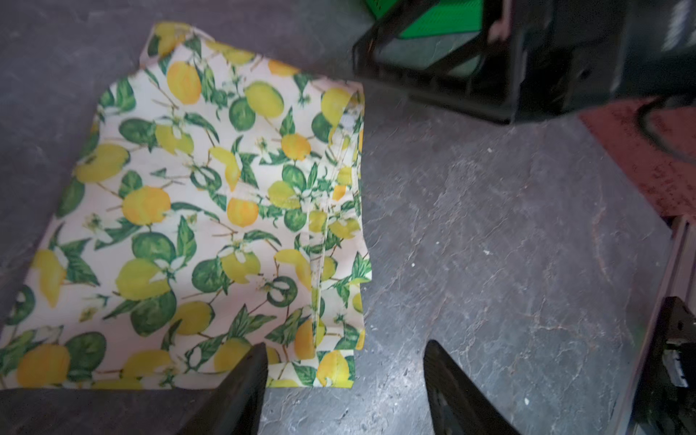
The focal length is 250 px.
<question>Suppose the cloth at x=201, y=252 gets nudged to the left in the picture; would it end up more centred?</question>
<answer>no</answer>
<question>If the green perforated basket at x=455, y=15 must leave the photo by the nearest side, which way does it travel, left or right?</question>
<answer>right</answer>
